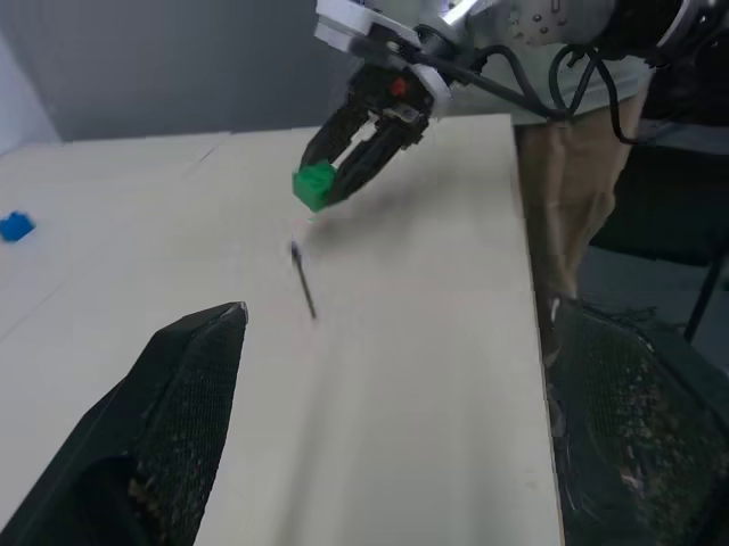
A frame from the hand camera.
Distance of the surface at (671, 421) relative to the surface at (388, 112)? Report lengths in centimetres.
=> 28.0 centimetres
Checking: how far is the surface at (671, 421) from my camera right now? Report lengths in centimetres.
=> 6.6 centimetres from the camera.
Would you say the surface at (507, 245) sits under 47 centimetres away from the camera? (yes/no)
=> Yes.
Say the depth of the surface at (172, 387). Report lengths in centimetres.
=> Estimated at 6.6 centimetres.
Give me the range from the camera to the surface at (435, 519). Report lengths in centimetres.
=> Around 19.0 centimetres.
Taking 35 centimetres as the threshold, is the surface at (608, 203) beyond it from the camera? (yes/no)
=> Yes.
